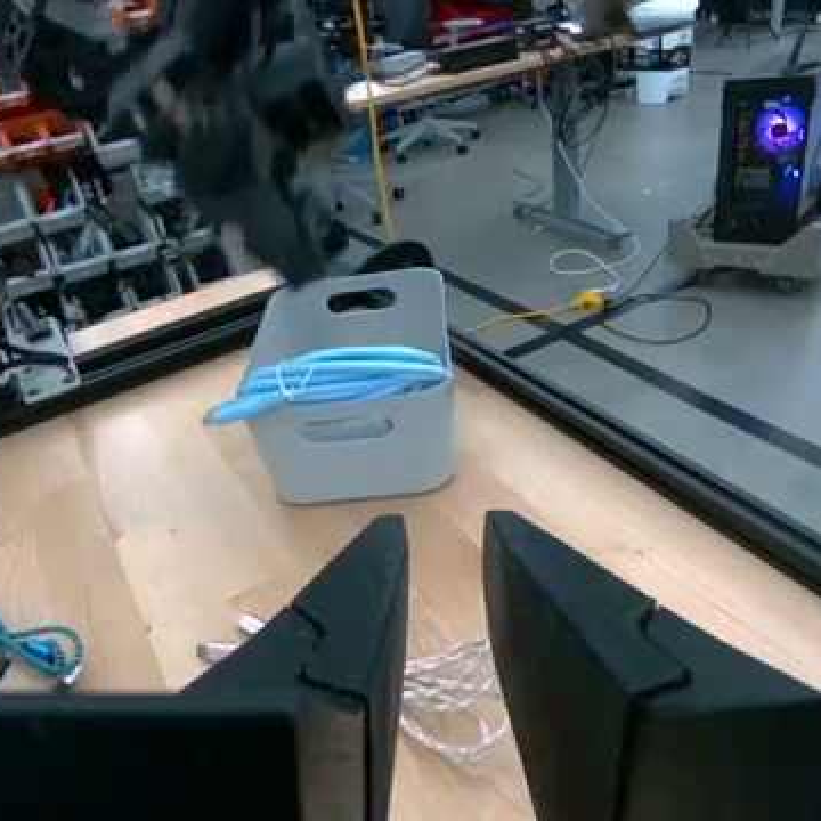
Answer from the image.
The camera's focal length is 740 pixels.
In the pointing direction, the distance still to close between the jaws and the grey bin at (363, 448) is 311 mm.
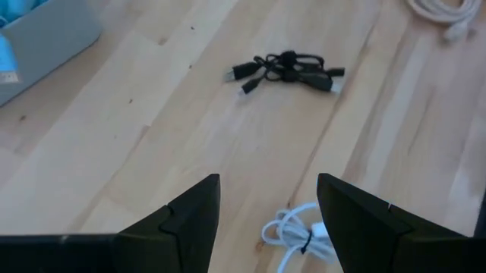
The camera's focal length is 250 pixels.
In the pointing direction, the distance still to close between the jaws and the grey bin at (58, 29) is 185 mm.
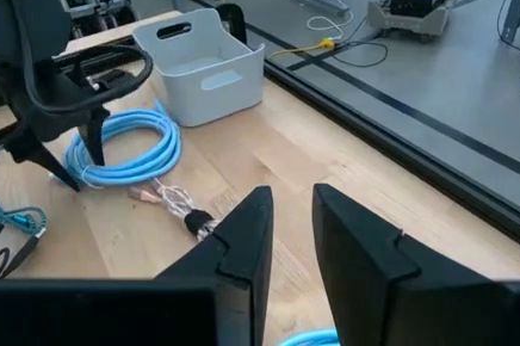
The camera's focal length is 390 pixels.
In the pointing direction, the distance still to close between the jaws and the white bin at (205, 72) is 351 mm.
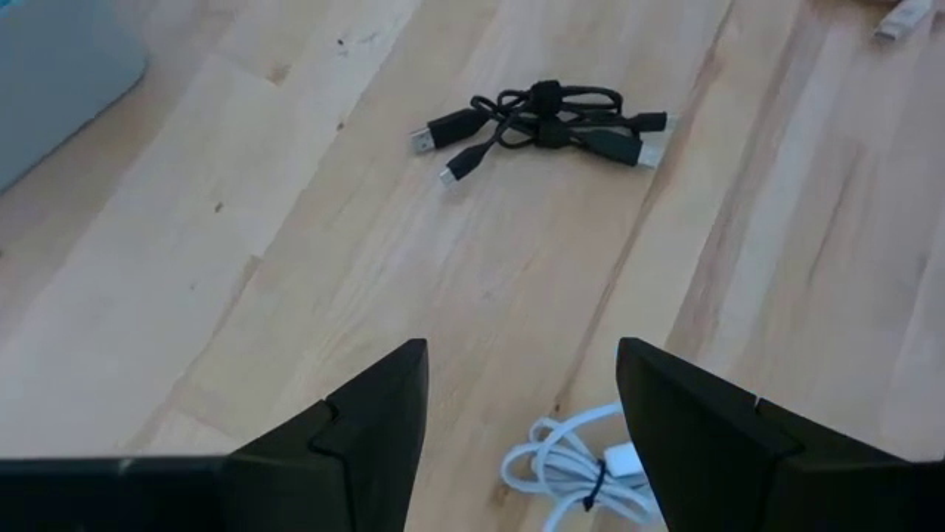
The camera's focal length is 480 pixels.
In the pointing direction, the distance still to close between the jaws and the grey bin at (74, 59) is 171 mm.
